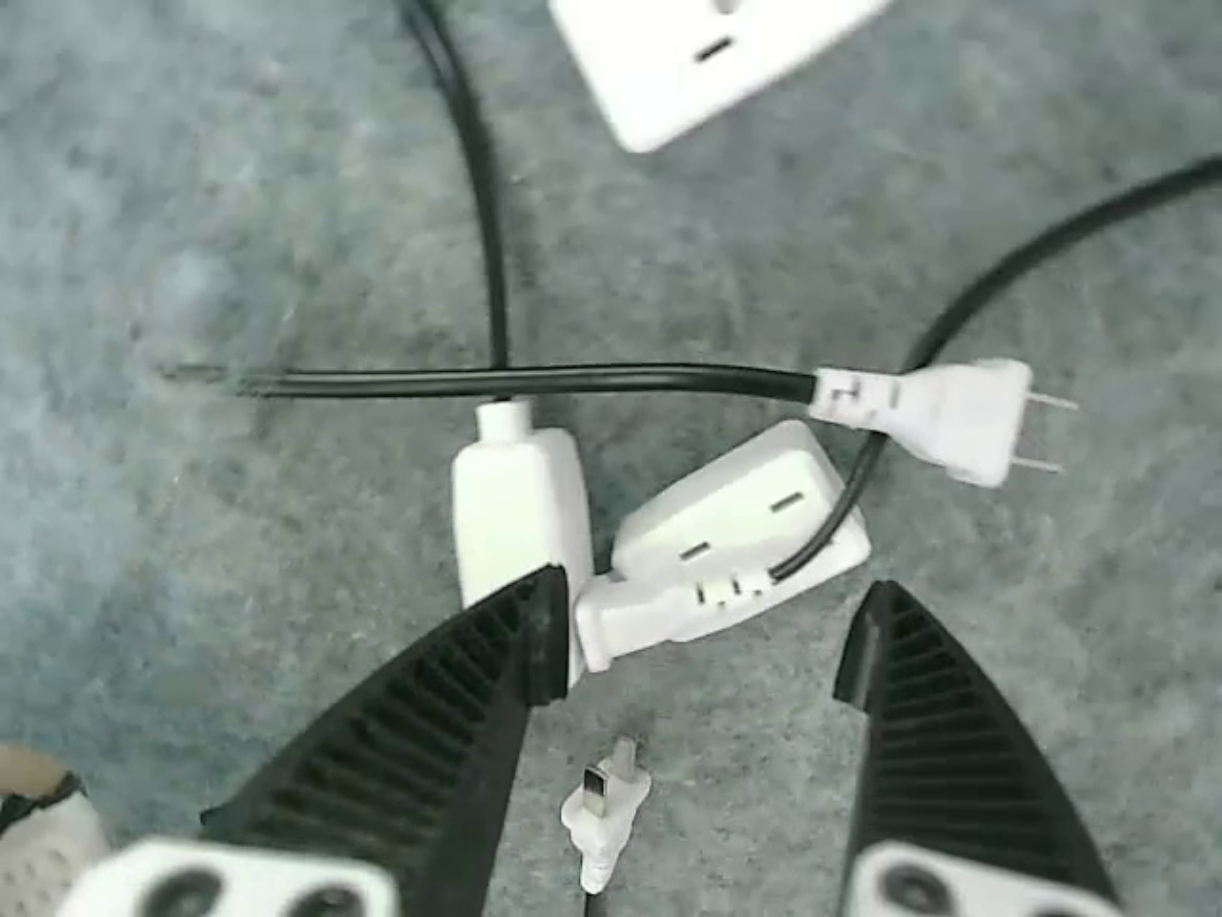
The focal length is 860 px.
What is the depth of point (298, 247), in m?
0.17
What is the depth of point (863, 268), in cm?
17.4
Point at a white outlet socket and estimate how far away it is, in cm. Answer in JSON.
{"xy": [749, 522], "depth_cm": 17.7}
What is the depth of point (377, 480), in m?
0.20
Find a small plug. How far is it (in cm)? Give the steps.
Position in the image: (596, 820)
Edges: (567, 797), (633, 827)
Apparent span = √((633 - 567)² + (827 - 797)²) = 72 px
True span ≈ 1.9 cm
Distance from the camera = focal length × true span / apparent span = 860 × 1.9 / 72 = 22.7 cm
